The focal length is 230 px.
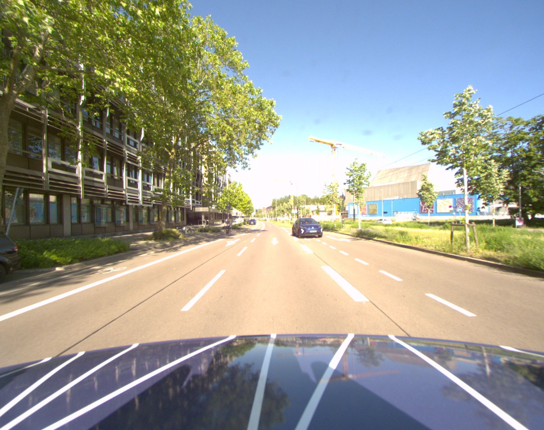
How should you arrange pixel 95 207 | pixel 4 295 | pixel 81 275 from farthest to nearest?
pixel 95 207
pixel 81 275
pixel 4 295

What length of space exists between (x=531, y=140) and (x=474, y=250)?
28.9 meters

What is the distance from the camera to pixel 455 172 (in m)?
9.13

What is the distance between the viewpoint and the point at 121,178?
2283 cm

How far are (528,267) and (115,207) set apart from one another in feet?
86.9

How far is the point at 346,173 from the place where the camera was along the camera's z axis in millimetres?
18378

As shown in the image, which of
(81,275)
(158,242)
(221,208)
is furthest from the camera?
(221,208)

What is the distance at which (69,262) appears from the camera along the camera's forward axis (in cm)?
872

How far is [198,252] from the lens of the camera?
484 inches

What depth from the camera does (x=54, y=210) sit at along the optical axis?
16.4 metres

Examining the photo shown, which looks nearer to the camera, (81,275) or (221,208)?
(81,275)

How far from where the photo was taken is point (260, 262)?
8755 mm

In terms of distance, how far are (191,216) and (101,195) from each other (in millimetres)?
30423

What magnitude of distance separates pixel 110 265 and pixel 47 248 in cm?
238

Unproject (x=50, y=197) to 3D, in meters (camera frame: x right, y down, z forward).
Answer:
(-15.55, -1.21, 16.35)

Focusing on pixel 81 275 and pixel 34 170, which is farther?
pixel 34 170

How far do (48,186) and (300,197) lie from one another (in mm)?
35342

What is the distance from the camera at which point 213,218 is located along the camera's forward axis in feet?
190

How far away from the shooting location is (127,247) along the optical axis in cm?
1253

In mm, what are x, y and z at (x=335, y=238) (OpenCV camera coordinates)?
(4674, 1753, 16698)

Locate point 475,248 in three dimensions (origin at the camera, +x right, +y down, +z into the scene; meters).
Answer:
(7.71, 1.26, 8.59)

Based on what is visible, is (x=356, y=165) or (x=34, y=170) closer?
(x=34, y=170)

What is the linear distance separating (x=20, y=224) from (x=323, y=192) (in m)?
24.0
